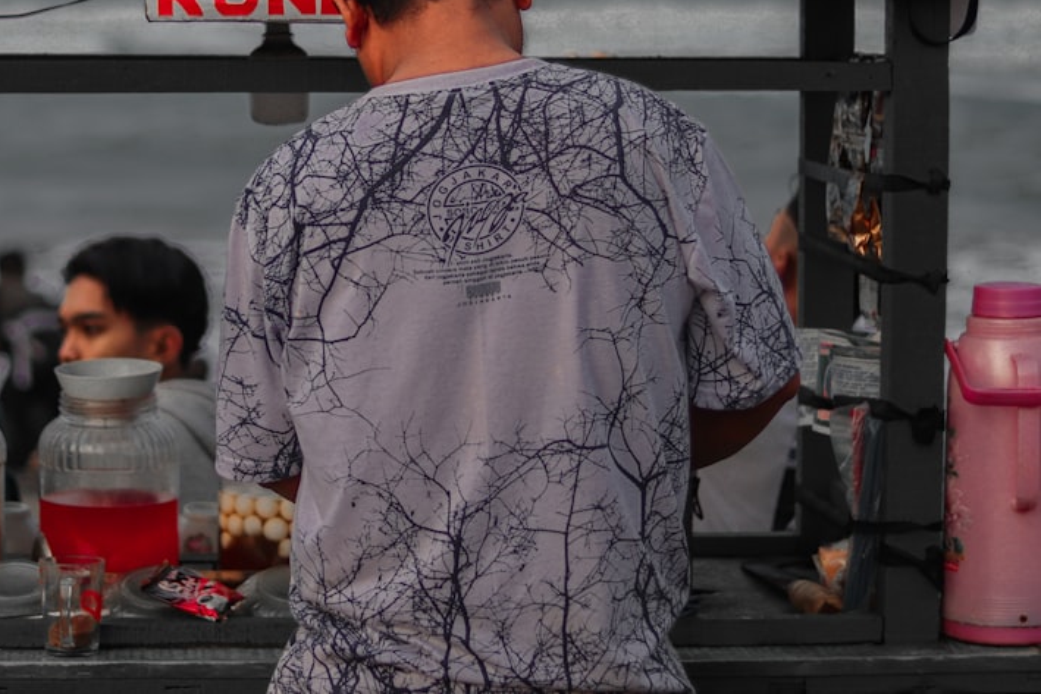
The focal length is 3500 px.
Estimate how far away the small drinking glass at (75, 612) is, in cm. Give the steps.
Edges: (73, 557), (73, 655)
Physical size ≈ 14.3 cm
Size in pixels = 655 - 557 = 98 px
Distance from the camera = focal length · physical size / size in pixels = 3500 · 14.3 / 98 = 510.7 cm
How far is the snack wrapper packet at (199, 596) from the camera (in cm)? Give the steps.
Edges: (148, 578), (235, 608)
Physical size ≈ 13.9 cm
Size in pixels = √((235 - 148)² + (608 - 578)²) = 92 px
Distance from the camera = focal length · physical size / size in pixels = 3500 · 13.9 / 92 = 528.8 cm
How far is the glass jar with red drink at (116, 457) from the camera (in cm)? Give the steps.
Edges: (105, 359), (111, 583)
Physical size ≈ 36.8 cm
Size in pixels = √((111 - 105)² + (583 - 359)²) = 224 px
Distance from the camera = focal length · physical size / size in pixels = 3500 · 36.8 / 224 = 575.0 cm
